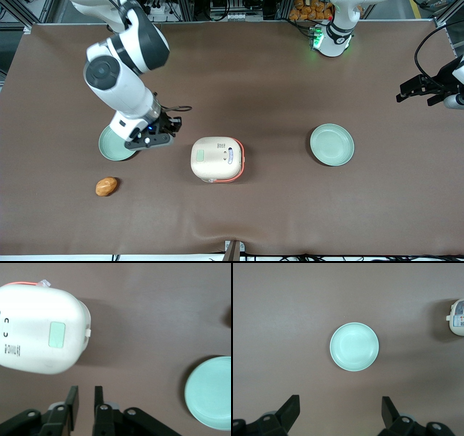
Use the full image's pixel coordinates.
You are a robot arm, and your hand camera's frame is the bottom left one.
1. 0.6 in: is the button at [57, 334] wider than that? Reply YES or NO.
YES
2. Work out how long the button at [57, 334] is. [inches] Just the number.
1.7
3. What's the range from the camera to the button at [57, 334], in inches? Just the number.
11.0
